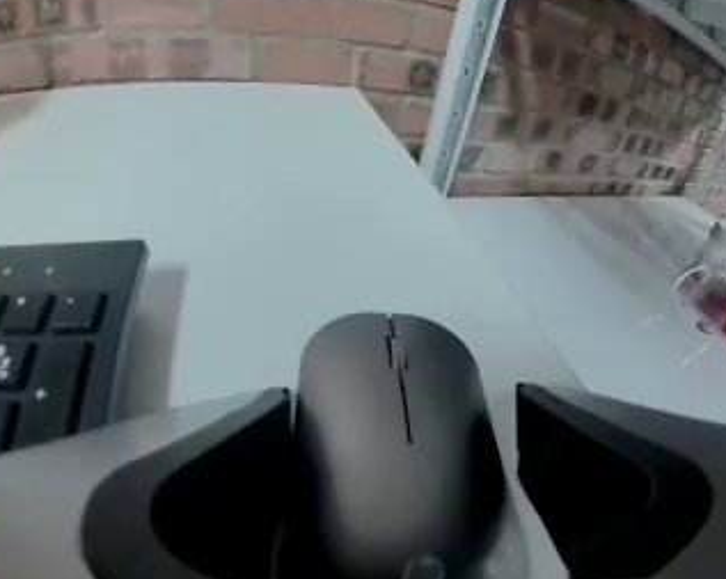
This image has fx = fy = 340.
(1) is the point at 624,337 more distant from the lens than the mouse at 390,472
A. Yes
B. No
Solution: A
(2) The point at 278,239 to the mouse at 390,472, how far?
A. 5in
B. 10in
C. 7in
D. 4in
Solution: A
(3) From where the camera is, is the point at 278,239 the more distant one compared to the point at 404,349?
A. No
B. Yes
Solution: B
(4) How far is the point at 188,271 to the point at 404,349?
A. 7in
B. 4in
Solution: B
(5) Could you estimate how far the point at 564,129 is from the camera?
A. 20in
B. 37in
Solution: A
